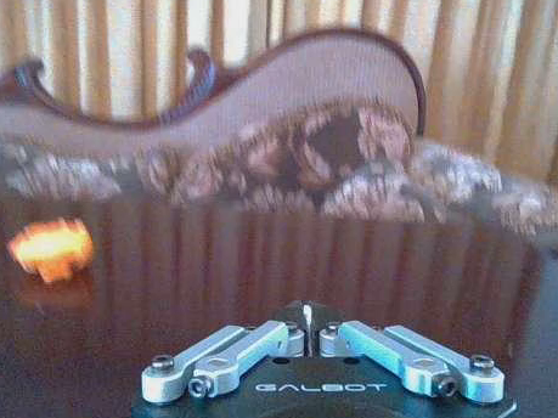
Could you figure out which of the point at <20, 259> and the point at <411, 30> is farther away?

point at <411, 30>

Which is the more distant of the point at <305, 99> and the point at <546, 382>?

point at <305, 99>

Any idea how far the point at <411, 30> is from the point at <229, 73>, in feet?

3.2

Give the depth of the point at <240, 272> relative to the camera. Give it in feet.

1.3

How much is the distance from the point at <305, 99> to the point at <371, 7>, in feet?

2.6

I want to know how far the point at <229, 73> is from the camera. Give it in feet.

5.4

From the camera, how far is the point at <371, 7>, in feet?

6.8

